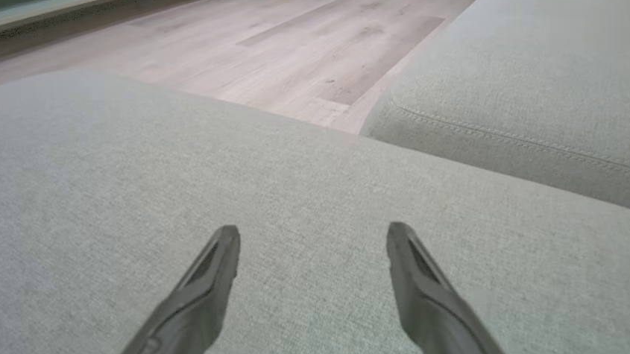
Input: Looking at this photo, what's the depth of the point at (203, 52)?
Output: ~161 cm.
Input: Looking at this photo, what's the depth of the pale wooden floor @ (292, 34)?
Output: ~180 cm.
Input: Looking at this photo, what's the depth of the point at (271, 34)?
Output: ~180 cm.
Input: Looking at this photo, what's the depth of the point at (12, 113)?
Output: ~36 cm.
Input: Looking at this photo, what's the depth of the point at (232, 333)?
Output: ~15 cm.
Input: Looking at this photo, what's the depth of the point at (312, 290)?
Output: ~17 cm.
